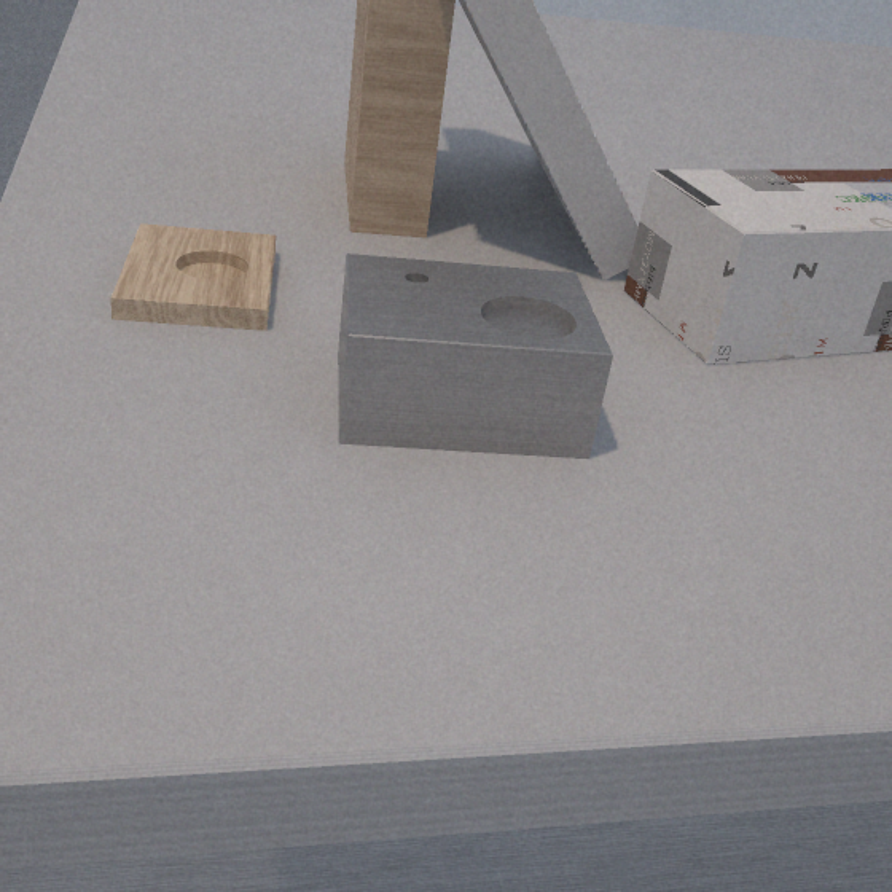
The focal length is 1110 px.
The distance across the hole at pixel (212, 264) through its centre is 2.7 cm.
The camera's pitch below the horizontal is 32 degrees.
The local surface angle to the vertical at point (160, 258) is 90 degrees.
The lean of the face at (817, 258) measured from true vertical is 0 degrees.
